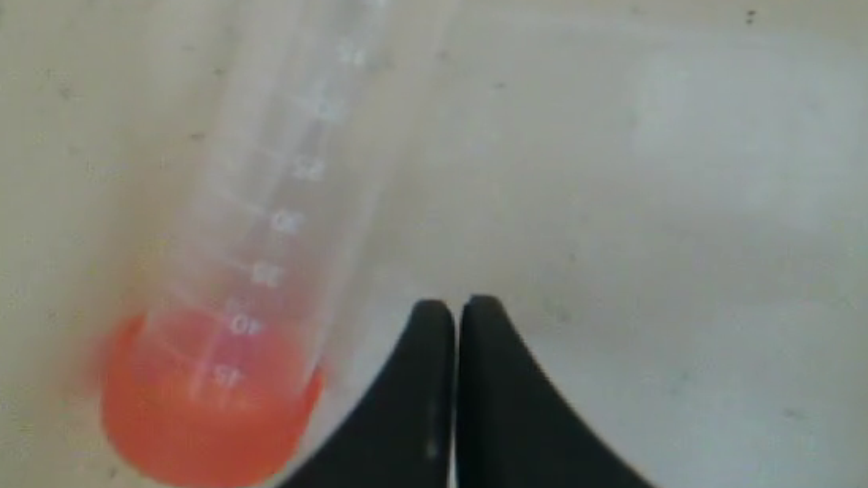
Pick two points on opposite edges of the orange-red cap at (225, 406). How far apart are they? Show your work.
Real size: about 3.4 cm
Edges: (101, 377), (306, 425)
Size in the image = sqrt((306 - 101)^2 + (425 - 377)^2) = 211 px
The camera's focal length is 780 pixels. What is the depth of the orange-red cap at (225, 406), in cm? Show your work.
Distance = focal length * real size / size in the image = 780 * 3.4 / 211 = 12.6 cm
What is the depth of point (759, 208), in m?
0.129
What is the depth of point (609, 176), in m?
0.131
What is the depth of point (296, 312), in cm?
14.0
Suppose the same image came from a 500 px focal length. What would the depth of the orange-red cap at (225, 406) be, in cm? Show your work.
Distance = focal length * real size / size in the image = 500 * 3.4 / 211 = 8.1 cm
